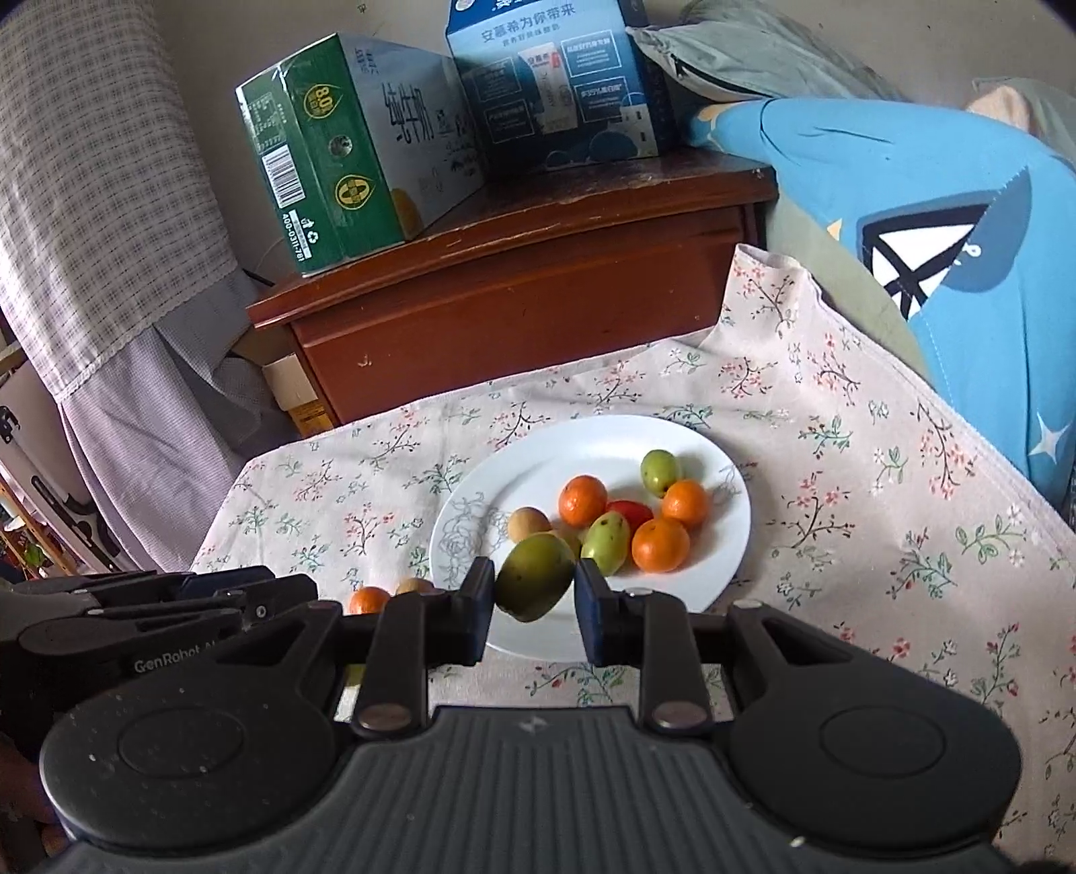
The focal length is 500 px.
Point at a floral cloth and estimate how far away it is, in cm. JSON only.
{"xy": [894, 532], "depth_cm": 24.1}
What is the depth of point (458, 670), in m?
0.26
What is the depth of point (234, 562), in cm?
39.5
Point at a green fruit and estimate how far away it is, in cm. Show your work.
Position in the image: (536, 571)
Opposite edges: (508, 613), (561, 539)
Span in pixels = √((561 − 508)² + (613 − 539)²) = 91 px
Actual span ≈ 2.6 cm
Depth = focal length × actual span ÷ span in pixels = 500 × 2.6 ÷ 91 = 14.3 cm
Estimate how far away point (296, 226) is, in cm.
37.8
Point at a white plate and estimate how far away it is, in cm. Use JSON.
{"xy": [528, 471], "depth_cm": 37.6}
